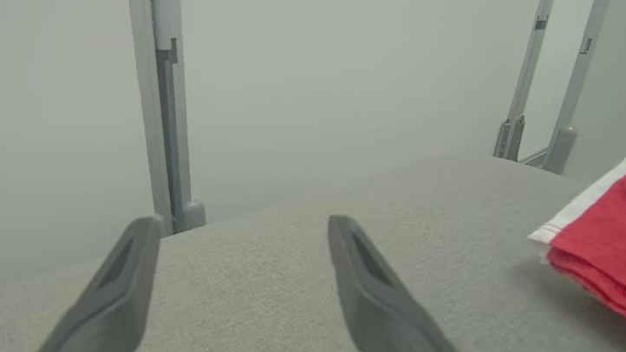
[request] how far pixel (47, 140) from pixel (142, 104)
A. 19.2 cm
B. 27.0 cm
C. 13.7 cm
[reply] C. 13.7 cm
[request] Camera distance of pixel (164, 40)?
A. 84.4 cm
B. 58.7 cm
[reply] B. 58.7 cm
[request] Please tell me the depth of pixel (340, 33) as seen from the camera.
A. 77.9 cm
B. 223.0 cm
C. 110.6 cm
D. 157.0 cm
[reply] A. 77.9 cm
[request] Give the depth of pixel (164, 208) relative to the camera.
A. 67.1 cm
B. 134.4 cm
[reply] A. 67.1 cm
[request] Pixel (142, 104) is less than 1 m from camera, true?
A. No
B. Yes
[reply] B. Yes
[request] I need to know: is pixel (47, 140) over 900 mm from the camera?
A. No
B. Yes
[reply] A. No
